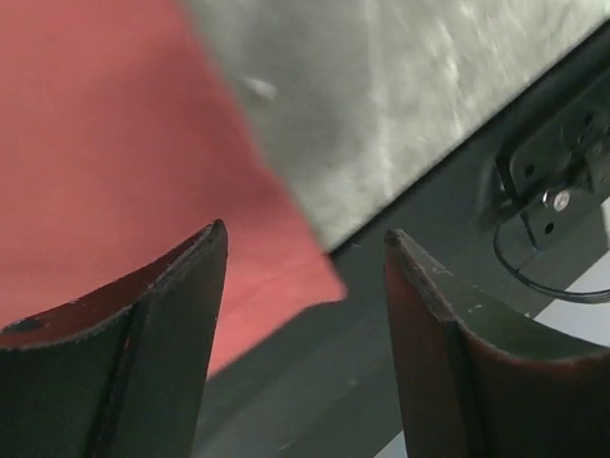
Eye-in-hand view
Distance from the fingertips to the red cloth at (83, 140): 7.4 centimetres.
